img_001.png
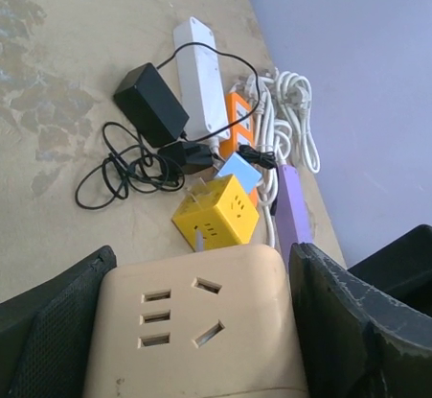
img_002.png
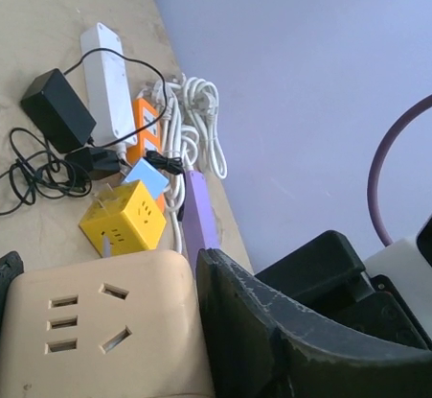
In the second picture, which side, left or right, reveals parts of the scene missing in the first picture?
right
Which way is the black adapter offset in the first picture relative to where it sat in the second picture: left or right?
right
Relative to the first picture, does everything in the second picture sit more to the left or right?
left
